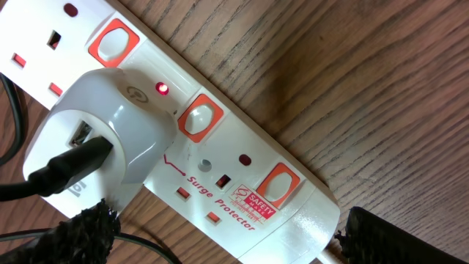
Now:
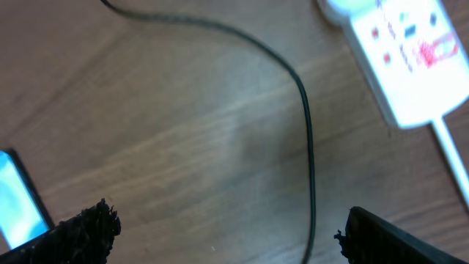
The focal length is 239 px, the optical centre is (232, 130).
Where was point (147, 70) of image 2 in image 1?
out of view
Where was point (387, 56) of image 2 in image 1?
[212, 217]
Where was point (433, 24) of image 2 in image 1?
[249, 165]
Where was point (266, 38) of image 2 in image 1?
hidden
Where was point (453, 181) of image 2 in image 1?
out of view
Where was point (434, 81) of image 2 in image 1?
[284, 232]
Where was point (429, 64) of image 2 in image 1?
[267, 215]
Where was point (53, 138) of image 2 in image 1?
out of view
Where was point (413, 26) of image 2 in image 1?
[225, 176]
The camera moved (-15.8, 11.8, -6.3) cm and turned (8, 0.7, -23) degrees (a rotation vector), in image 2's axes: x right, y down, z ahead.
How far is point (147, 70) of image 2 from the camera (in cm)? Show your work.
Match in image 1: out of view, so can't triangulate
Depth: about 25.7 cm
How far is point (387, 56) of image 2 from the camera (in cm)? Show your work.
Match in image 1: (212, 217)
Lens distortion: small
Without the rotation = (212, 217) rotated by (-8, -0.7, 23) degrees = (167, 240)
Disparity in x = 167 - 387 = -220 px
Pixels from centre = 167 - 232 = -65 px
Depth = (focal length * move right - pixels from centre * move ahead) / disparity = (239 * (-15.8) - (-65) * (-6.3)) / (-220) = (-3776.2 - 409.5) / (-220) = -4185.7 / (-220) = 19.0 cm
